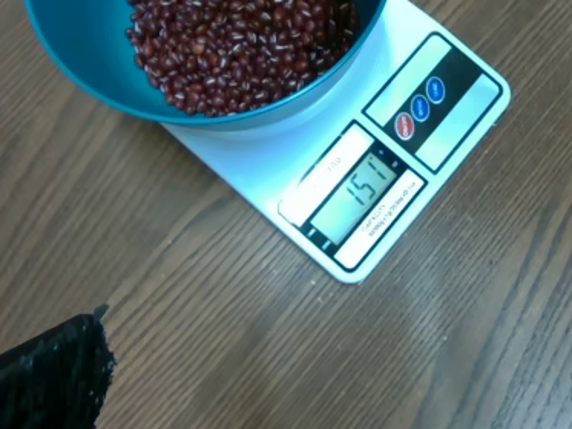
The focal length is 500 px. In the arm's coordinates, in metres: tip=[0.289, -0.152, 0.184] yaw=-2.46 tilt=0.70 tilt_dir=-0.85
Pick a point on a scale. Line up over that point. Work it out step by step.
Scale: at (390, 175)
Where the gripper would land: (360, 311)
Error right in the picture ≈ 0.016 m
Error up in the picture ≈ 0.075 m
Picture right, in the arm's axes = (cos(yaw), sin(yaw)) = (cos(-2.46), sin(-2.46)) = (-0.777, -0.630)
Picture up, in the arm's axes = (-sin(yaw), cos(yaw)) = (0.630, -0.777)
Move = error right × picture right + error up × picture up = 0.016 × (-0.777, -0.630) + 0.075 × (0.630, -0.777) = (0.035, -0.068) m
New position = tip + move = (0.289, -0.152) + (0.035, -0.068) = (0.324, -0.220) m
Distance to move = √(0.035² + (-0.068)²) = 0.076 m
Lined up before moving (within 0.02 m)? 0.076 ≥ 0.02, so no
